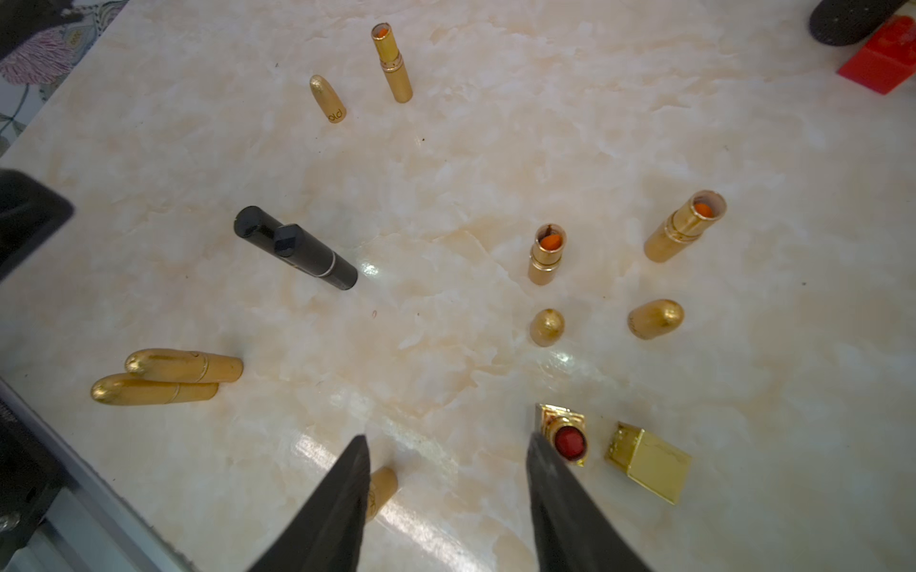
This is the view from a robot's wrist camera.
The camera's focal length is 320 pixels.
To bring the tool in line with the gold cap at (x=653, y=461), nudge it right.
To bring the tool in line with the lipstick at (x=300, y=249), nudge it left.
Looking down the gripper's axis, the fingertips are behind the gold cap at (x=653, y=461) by 4 centimeters.
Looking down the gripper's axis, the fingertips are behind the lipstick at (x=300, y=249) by 11 centimeters.
